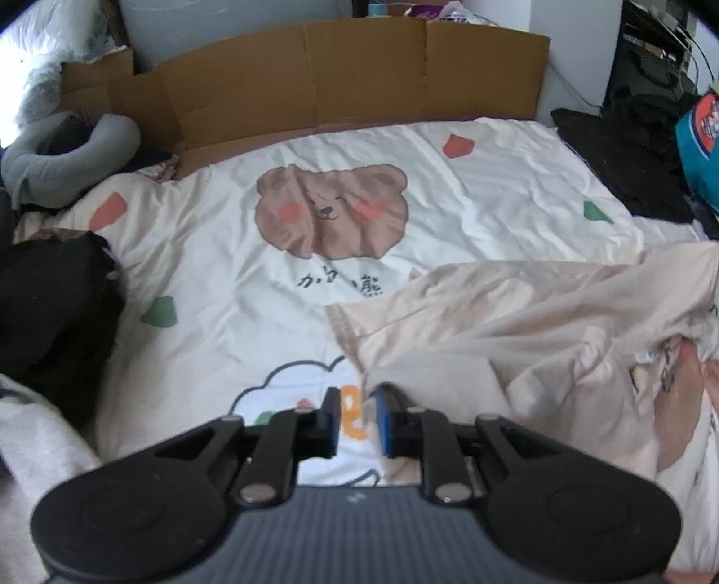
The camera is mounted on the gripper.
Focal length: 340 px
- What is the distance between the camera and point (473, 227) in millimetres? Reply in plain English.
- Roughly 365 millimetres.
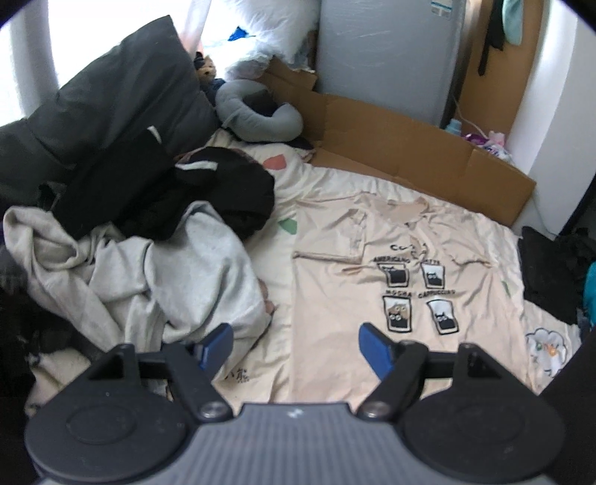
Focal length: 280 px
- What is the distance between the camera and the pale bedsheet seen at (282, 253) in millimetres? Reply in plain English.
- Roughly 601 millimetres.
